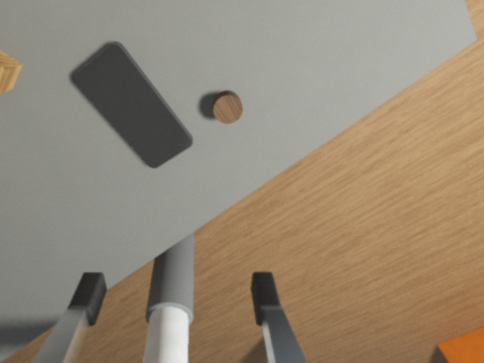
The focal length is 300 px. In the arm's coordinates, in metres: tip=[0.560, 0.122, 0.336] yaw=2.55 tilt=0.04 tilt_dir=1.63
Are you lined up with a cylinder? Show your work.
Cylinder: pixel (227, 107)
Where the gripper would land: (191, 83)
Error right in the picture: about 0.043 m
Error up in the picture: about -0.022 m
Picture right, in the arm's axes = (cos(yaw), sin(yaw)) = (cos(2.55), sin(2.55)) = (-0.830, 0.558)
Picture up, in the arm's axes = (-sin(yaw), cos(yaw)) = (-0.558, -0.830)
Move = error right * picture right + error up * picture up = 0.043 * (-0.830, 0.558) + (-0.022) * (-0.558, -0.830) = (-0.023, 0.042) m
Goal = tip + move = (0.560, 0.122) + (-0.023, 0.042) = (0.537, 0.164) m
Length of the move = sqrt((-0.023)^2 + 0.042^2) = 0.048 m
Lined up (within 0.02 m)? 0.048 >= 0.02, so no
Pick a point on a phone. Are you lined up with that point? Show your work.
Phone: pixel (132, 105)
Where the gripper would land: (191, 83)
Error right in the picture: about -0.071 m
Error up in the picture: about -0.023 m
Picture right, in the arm's axes = (cos(yaw), sin(yaw)) = (cos(2.55), sin(2.55)) = (-0.830, 0.558)
Picture up, in the arm's axes = (-sin(yaw), cos(yaw)) = (-0.558, -0.830)
Move = error right * picture right + error up * picture up = -0.071 * (-0.830, 0.558) + (-0.023) * (-0.558, -0.830) = (0.072, -0.021) m
Goal = tip + move = (0.560, 0.122) + (0.072, -0.021) = (0.632, 0.101) m
Length of the move = sqrt(0.072^2 + (-0.021)^2) = 0.075 m
Lined up (within 0.02 m)? 0.075 >= 0.02, so no
